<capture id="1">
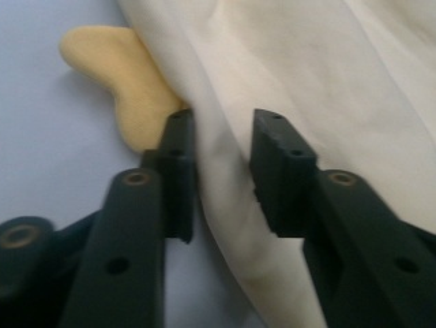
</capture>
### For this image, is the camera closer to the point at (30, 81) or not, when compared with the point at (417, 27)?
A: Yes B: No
A

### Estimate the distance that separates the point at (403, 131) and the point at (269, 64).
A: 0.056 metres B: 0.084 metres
A

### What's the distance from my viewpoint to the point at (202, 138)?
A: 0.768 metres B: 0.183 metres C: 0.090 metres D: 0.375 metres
C

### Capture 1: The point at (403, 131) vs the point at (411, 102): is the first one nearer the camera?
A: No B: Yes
B

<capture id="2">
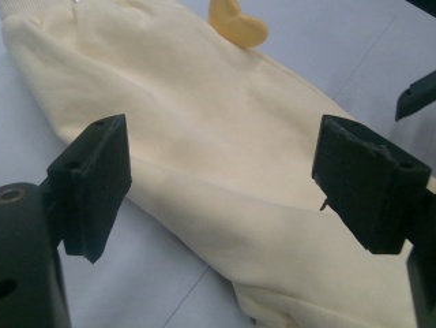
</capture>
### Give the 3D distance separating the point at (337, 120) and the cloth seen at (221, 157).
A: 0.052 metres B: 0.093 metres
B

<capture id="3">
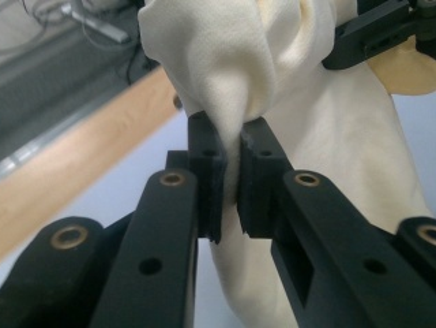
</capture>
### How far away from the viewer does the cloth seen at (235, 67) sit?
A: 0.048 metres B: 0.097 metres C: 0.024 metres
B

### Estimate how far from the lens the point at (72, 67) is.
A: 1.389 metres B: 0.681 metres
A

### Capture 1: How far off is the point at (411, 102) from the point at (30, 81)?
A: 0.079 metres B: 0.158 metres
B

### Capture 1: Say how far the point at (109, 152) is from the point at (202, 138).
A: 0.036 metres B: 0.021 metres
A

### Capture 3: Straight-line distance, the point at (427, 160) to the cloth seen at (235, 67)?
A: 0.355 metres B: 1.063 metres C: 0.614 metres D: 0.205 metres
A

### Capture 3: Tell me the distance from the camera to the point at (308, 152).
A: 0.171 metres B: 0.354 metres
A

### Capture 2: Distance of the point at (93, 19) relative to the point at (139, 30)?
0.027 metres

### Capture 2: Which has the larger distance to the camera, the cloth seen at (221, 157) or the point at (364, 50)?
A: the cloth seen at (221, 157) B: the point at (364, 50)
B

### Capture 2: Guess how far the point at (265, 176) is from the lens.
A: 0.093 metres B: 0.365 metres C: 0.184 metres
C

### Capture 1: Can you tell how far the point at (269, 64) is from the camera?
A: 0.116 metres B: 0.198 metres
A

